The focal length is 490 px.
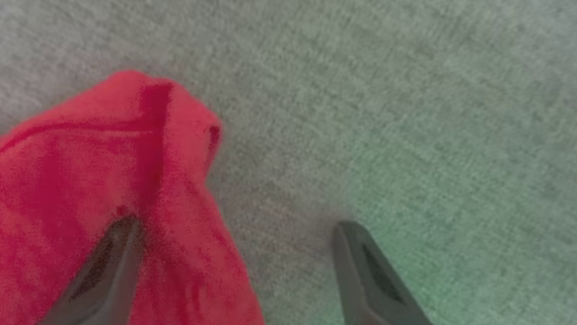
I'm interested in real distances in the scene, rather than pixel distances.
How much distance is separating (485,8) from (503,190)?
0.04m

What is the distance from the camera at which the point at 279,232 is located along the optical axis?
100 mm

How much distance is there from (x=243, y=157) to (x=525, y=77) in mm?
58

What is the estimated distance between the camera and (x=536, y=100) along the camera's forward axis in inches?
4.07

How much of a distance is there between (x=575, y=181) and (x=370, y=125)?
0.04 m

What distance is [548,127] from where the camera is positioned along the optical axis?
10.4cm

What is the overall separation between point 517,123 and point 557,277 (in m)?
0.03

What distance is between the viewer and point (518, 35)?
102 millimetres

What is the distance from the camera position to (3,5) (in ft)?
0.30

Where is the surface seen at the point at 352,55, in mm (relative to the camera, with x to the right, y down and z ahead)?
(12, -21, 99)

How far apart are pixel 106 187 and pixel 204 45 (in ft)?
0.11

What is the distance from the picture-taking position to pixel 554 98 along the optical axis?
0.10m

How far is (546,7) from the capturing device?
0.338 feet

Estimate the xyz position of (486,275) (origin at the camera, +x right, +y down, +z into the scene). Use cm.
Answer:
(4.1, 2.3, 10.4)

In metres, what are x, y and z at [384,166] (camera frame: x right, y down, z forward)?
(0.019, 0.001, 0.101)

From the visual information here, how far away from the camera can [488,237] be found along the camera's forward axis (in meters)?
0.10

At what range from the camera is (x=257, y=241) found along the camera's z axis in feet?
0.33

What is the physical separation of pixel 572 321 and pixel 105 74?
0.361 ft
